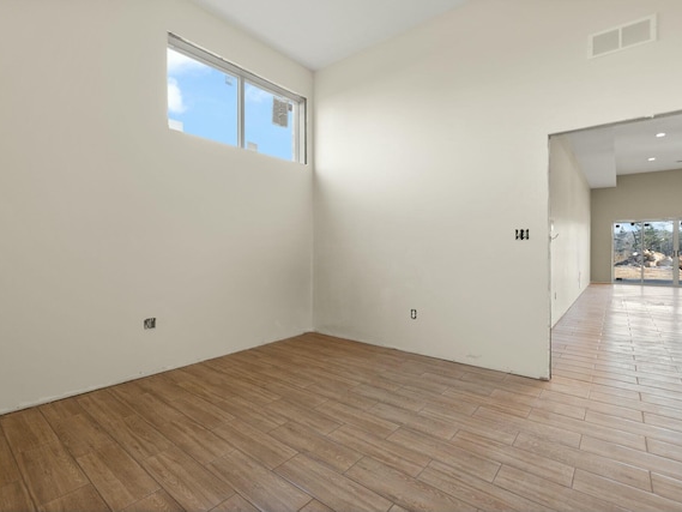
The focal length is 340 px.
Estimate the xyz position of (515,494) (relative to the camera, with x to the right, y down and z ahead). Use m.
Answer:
(0.81, 1.10, 1.56)

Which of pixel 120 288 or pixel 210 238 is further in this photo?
pixel 210 238

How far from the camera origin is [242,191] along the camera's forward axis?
3925mm

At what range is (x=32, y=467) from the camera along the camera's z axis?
1832mm

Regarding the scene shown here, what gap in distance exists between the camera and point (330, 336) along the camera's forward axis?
4594mm

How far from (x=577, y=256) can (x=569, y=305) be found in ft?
6.05

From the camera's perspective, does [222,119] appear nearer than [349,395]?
No

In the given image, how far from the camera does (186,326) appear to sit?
3466mm

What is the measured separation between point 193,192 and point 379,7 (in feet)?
8.75

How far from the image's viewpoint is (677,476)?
167 cm

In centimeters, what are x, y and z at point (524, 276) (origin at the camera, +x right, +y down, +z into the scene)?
(167, 18, 307)

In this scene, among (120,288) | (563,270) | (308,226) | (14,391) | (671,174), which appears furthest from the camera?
(671,174)

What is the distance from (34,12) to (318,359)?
12.0 ft

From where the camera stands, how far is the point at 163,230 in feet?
10.7

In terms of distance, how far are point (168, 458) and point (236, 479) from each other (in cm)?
45

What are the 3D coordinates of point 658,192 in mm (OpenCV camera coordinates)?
(9176, -1837, 9670)

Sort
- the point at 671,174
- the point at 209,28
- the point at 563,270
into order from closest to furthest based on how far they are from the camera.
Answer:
the point at 209,28 → the point at 563,270 → the point at 671,174

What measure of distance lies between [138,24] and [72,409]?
10.5ft

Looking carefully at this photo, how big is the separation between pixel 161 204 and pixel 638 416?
414 cm

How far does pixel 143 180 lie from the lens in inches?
123

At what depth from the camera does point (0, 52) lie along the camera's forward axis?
2.42 meters

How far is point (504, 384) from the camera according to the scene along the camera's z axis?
114 inches
